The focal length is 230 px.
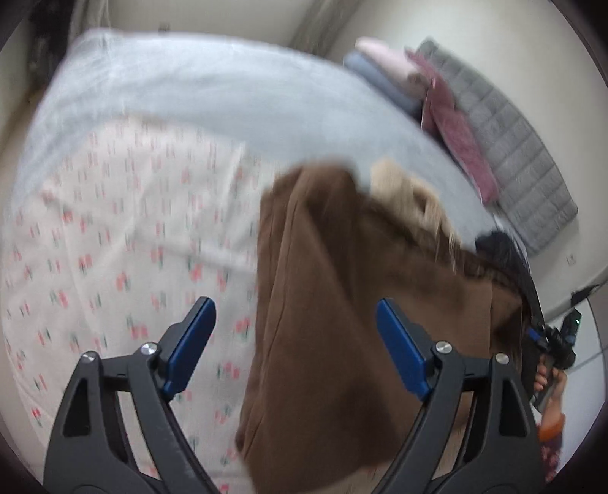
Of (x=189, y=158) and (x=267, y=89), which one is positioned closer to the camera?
(x=189, y=158)

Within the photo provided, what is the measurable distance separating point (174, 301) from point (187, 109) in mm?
311

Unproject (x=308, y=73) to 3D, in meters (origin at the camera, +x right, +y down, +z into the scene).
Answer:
(0.043, -0.616, 0.691)

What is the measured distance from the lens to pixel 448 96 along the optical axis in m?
1.012

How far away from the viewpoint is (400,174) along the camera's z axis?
13.88 inches

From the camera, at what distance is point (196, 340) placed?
0.277ft

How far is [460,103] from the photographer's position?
117.7cm

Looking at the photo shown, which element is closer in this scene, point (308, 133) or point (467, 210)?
point (308, 133)

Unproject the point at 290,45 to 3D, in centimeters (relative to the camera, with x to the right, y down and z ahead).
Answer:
(-6.2, -188.8, 165.0)

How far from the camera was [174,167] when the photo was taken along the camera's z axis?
0.752 feet

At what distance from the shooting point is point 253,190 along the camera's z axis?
0.259 meters

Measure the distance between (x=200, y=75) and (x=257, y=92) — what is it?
13.9cm

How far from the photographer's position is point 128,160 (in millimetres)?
205

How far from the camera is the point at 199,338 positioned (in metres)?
0.089

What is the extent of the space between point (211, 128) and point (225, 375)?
0.317 m

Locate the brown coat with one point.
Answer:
(342, 304)

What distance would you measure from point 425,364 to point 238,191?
23.5 centimetres

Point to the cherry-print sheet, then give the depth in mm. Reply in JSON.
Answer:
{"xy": [113, 227], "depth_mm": 160}

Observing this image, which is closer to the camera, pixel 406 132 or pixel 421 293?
pixel 421 293
